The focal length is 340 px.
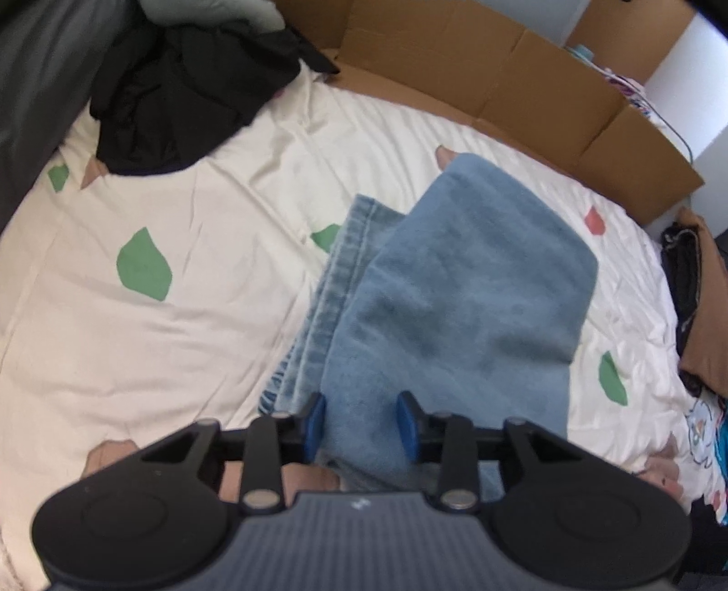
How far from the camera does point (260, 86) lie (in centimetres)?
31.2

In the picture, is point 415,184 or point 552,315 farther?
point 415,184

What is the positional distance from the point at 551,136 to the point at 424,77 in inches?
10.31

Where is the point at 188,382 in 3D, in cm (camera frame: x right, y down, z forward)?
(-13.1, 4.6, 22.5)

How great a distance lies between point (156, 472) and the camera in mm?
63

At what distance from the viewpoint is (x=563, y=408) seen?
0.259 meters

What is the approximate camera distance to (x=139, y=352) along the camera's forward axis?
8.71 inches

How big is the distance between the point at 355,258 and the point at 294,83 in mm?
305

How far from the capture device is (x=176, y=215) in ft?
0.887

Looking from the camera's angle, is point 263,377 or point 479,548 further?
point 263,377

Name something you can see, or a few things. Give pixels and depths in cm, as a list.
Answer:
- folded jeans [455,309]: 23.4 cm
- cream printed bedsheet [150,364]: 22.1 cm

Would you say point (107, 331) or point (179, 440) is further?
point (107, 331)

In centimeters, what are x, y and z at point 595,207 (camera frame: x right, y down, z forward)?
(41.7, -20.4, 47.3)

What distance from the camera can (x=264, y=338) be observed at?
0.831ft

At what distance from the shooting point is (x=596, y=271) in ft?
0.882

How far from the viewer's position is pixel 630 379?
1.138 feet

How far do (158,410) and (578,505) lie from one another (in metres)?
0.257

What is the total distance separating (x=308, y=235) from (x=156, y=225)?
0.148 meters
